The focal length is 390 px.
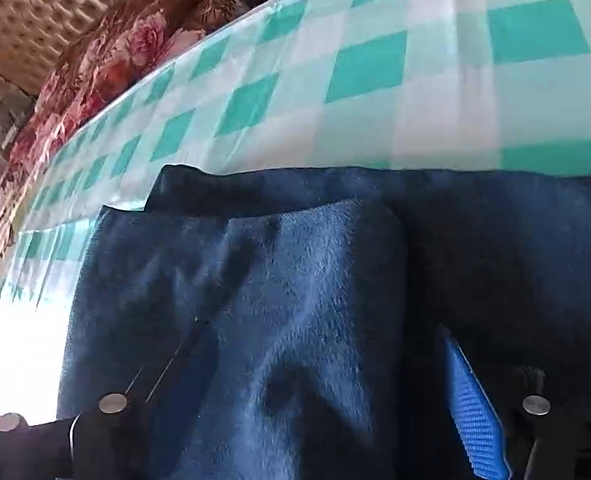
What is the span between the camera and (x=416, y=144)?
0.188m

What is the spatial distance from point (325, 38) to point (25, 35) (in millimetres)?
2221

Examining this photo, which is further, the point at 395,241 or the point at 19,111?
the point at 19,111

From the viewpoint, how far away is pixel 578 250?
111 mm

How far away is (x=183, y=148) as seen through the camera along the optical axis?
1.133 ft

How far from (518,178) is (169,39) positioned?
1.119 metres

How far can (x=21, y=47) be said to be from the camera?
1.642 meters

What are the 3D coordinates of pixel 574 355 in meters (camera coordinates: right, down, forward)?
(0.097, 0.042, 0.107)

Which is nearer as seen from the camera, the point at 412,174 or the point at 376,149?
the point at 412,174

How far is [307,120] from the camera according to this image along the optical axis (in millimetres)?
249

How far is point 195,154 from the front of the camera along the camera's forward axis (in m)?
0.324

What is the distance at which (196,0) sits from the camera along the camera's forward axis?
100.6cm

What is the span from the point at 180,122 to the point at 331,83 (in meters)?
0.192

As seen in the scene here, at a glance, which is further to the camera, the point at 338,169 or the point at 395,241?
the point at 338,169

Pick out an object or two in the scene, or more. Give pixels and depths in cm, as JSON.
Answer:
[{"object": "green-and-white checked cloth", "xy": [448, 63], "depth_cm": 19.5}]

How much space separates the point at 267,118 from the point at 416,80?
117 mm

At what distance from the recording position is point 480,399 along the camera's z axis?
0.073 meters

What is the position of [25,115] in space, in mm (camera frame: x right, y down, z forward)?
(-1837, -812, 2051)
